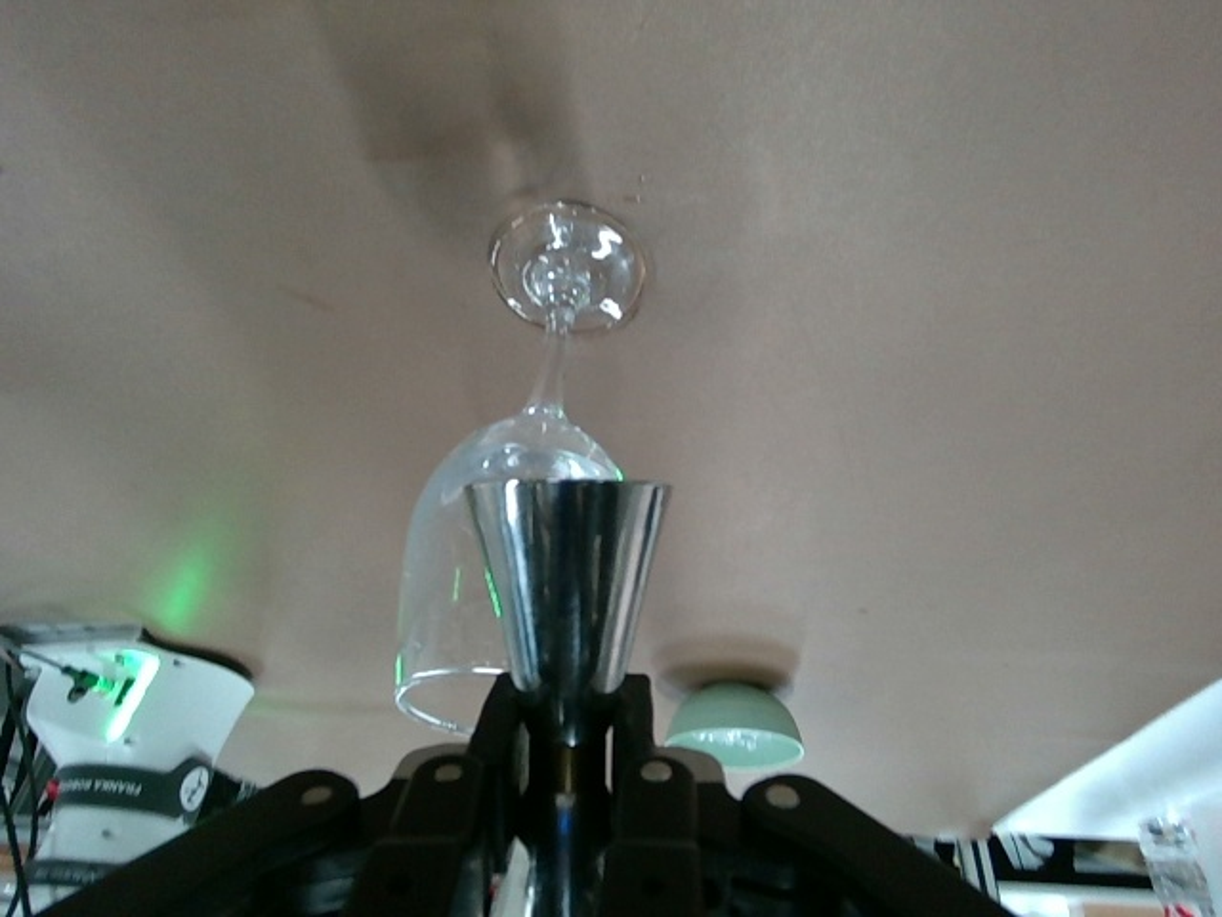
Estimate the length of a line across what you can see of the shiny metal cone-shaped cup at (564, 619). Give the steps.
Real size ≈ 4.8 cm
Opposite edges: (562, 742), (567, 482)
Apparent size = √((567 − 562)² + (742 − 482)²) = 260 px
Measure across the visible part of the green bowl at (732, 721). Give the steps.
Real size ≈ 12.0 cm
Opposite edges: (682, 705), (802, 750)
Apparent size = √((802 − 682)² + (750 − 705)²) = 128 px
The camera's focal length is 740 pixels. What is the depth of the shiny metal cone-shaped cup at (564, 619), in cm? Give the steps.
Depth = focal length × real size ÷ apparent size = 740 × 4.8 ÷ 260 = 13.7 cm
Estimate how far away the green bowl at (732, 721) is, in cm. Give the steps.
Depth = focal length × real size ÷ apparent size = 740 × 12.0 ÷ 128 = 69.4 cm
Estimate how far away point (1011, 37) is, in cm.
24.2
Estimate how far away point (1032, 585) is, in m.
0.53
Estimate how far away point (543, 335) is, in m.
0.36
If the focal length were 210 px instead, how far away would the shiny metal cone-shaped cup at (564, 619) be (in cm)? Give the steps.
Depth = focal length × real size ÷ apparent size = 210 × 4.8 ÷ 260 = 3.9 cm
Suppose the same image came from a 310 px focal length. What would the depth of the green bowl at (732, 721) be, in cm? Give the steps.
Depth = focal length × real size ÷ apparent size = 310 × 12.0 ÷ 128 = 29.1 cm
